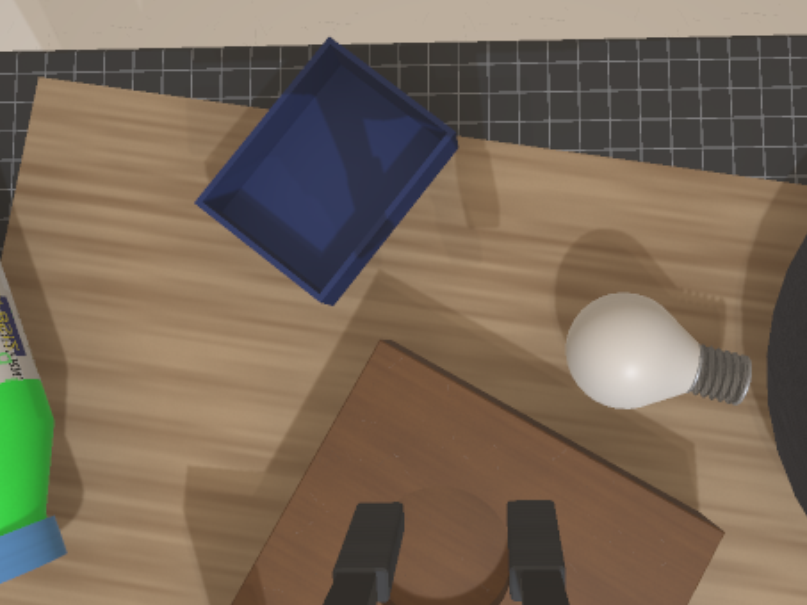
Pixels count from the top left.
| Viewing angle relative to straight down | 8 deg |
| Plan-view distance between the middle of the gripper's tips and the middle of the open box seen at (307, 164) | 10.8 cm |
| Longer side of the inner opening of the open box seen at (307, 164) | 6.8 cm |
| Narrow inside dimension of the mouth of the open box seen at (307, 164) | 5.0 cm |
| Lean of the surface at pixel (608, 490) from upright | 90 deg |
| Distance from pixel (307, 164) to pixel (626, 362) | 13.1 cm |
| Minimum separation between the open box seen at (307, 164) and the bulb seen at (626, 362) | 6.9 cm |
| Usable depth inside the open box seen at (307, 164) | 1.8 cm |
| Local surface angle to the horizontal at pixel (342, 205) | 0 deg |
